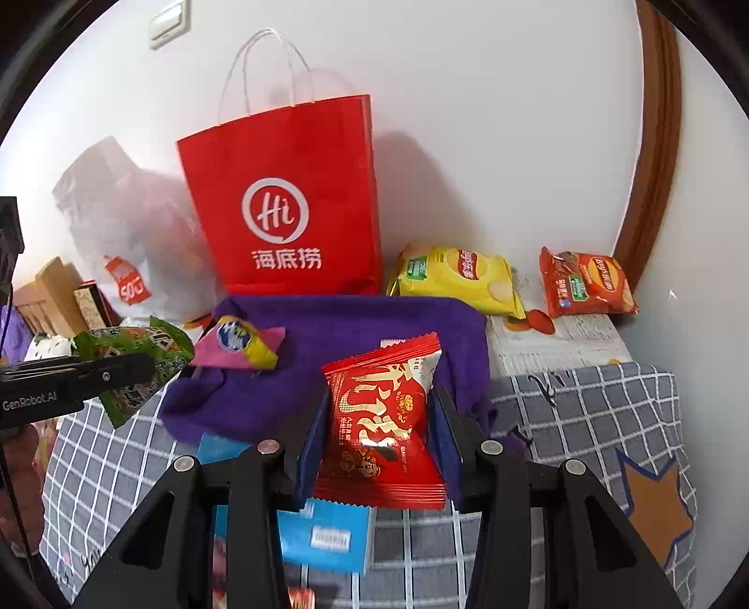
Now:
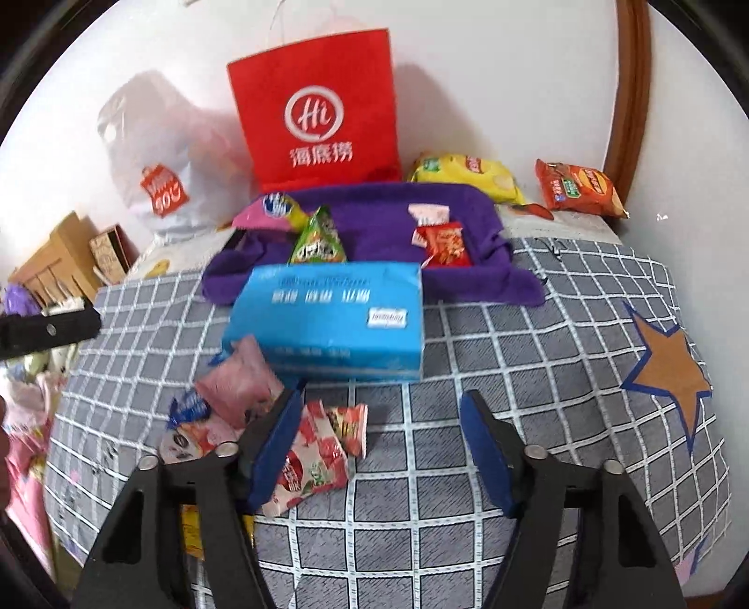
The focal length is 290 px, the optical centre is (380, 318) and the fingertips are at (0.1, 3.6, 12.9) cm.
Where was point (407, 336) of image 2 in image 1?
[349, 559]
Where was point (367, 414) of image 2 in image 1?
[314, 598]
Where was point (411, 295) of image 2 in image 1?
[358, 515]
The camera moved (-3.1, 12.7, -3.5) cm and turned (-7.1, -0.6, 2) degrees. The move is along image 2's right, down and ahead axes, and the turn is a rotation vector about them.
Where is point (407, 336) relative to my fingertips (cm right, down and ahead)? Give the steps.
Same point in image 1: (349, 559)
Lens distortion: too large to triangulate
Depth: about 19.1 cm
Right of the camera = (x - centre x) * depth / focal length = (407 - 380) * 19.1 / 290 = 1.8 cm
Down from the camera = (y - centre y) * depth / focal length = (336 - 318) * 19.1 / 290 = 1.2 cm
From the fingertips = (right, down, depth) - fingertips = (1.8, 1.2, 19.1) - (0.1, 3.6, 12.9) = (1.7, -2.4, 6.2) cm
If I closed now, would that point be between the fingertips? no
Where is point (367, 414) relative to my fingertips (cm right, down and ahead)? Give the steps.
Same point in image 1: (314, 598)
Lens distortion: too large to triangulate
Depth: about 21.2 cm
Right of the camera: about -1.0 cm
Down from the camera: about 7.3 cm
From the fingertips = (right, down, depth) - fingertips = (-1.0, 7.3, 21.2) - (0.1, 3.6, 12.9) = (-1.1, 3.7, 8.3) cm
If I closed now, would that point be between the fingertips? no
